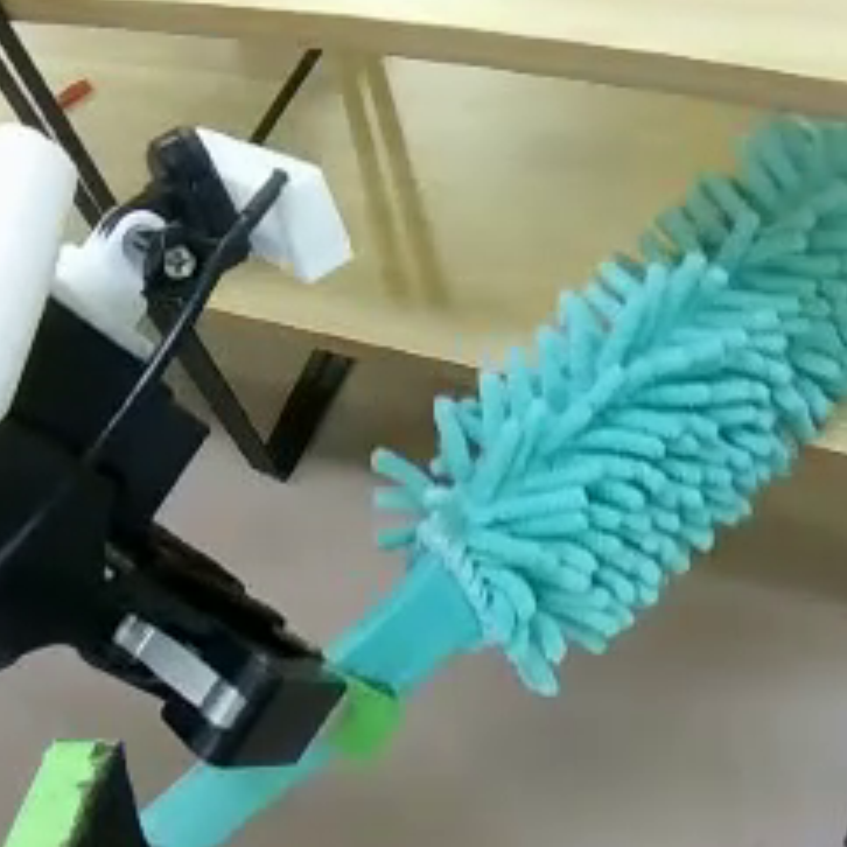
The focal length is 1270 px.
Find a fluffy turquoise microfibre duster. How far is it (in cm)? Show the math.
Position in the image: (596, 460)
Edges: (561, 308), (746, 513)
Span in pixels = sqrt((746 - 561)^2 + (513 - 308)^2) = 276 px
True span: about 9.3 cm
Distance = focal length * true span / span in pixels = 1270 * 9.3 / 276 = 42.8 cm
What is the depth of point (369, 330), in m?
0.53
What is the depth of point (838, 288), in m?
0.43
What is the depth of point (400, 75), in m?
0.61
